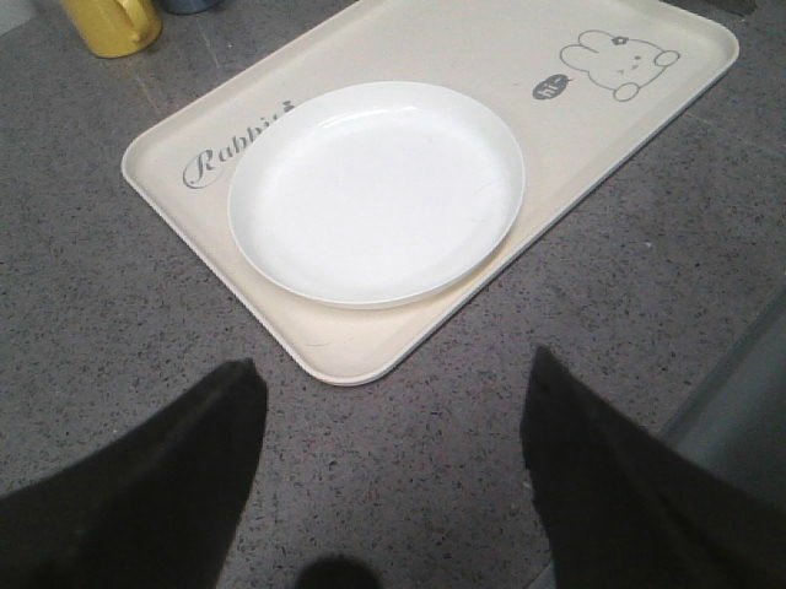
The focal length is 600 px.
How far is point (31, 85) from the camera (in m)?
0.518
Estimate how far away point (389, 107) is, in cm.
42.4
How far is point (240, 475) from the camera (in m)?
0.106
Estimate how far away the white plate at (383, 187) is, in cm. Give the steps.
Physical size ≈ 18.0 cm
Edges: (230, 195), (522, 195)
Size in the image = 522 - 230 = 292 px
Depth = focal length * physical size / size in the image = 600 * 18.0 / 292 = 37.0 cm
